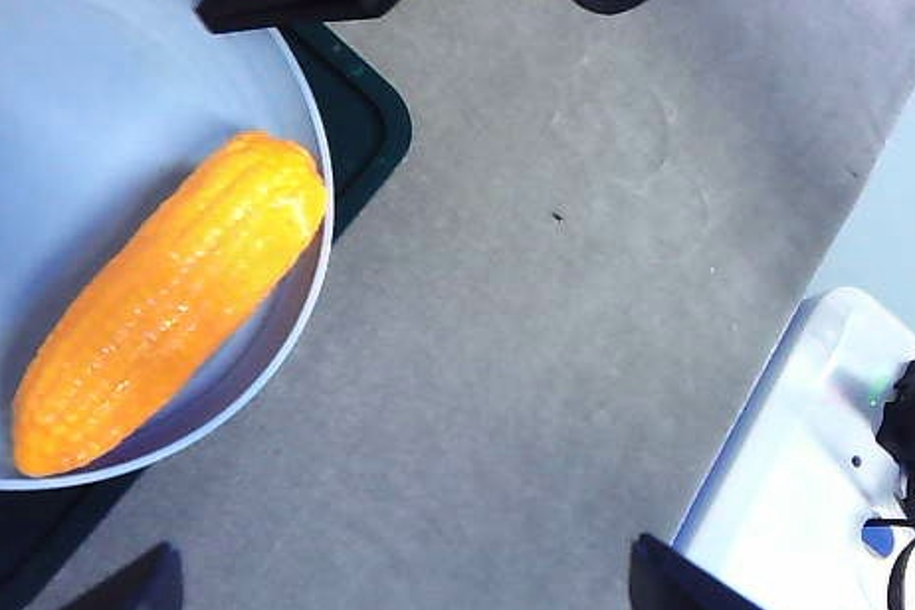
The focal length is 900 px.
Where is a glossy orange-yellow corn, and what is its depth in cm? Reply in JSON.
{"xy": [216, 248], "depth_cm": 30.2}
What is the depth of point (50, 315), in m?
0.326
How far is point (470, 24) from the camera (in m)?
0.427
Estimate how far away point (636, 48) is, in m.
0.457
